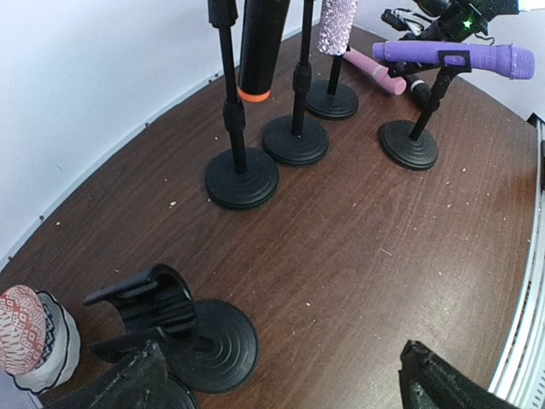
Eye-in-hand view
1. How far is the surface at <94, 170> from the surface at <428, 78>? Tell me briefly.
About 0.762 metres apart.
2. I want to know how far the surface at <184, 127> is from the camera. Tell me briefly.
Depth: 0.482 metres.
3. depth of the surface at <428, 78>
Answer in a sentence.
The camera is 0.597 metres from the surface at <428, 78>.
